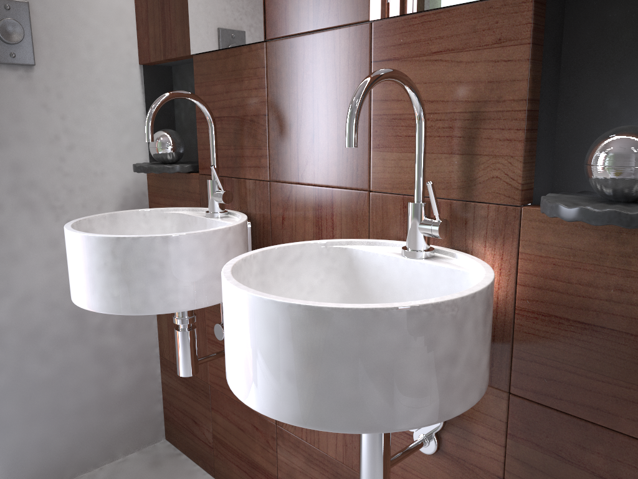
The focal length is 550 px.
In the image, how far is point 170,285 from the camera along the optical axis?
1.14 metres

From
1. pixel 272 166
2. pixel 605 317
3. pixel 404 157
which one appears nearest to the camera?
pixel 605 317

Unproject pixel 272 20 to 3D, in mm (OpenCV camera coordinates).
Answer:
(-103, -487, 1228)

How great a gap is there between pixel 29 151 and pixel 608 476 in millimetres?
1536

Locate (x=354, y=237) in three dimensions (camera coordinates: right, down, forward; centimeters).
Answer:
(7, 0, 114)

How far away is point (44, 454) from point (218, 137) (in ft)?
3.60

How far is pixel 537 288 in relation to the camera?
2.86 feet

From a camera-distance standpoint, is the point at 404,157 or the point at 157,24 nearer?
the point at 404,157

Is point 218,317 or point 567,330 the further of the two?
point 218,317

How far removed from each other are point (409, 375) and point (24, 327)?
1.31 m

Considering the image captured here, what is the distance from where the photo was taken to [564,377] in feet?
2.82

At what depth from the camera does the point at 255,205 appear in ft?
4.51

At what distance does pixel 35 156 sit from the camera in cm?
154

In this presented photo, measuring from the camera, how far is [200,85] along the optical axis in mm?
1473

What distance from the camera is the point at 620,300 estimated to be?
2.57 ft

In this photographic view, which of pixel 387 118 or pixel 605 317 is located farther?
pixel 387 118

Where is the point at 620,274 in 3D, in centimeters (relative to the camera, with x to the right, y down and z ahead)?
(42, 5, 78)

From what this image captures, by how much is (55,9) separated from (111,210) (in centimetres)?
58

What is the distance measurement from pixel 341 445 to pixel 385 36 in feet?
2.90

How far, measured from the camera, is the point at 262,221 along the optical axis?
4.47ft

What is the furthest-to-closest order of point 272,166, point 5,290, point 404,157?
point 5,290
point 272,166
point 404,157

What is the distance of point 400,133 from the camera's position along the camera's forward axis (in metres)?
1.02

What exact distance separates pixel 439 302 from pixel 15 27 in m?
1.36
